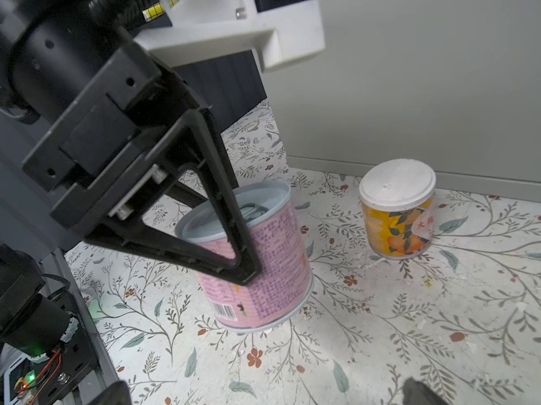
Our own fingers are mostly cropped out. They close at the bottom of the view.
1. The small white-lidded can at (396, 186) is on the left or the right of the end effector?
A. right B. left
A. right
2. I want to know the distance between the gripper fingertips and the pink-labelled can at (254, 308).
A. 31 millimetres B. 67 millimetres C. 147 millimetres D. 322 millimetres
B. 67 millimetres
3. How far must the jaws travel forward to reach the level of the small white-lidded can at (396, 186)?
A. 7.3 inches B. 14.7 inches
A. 7.3 inches
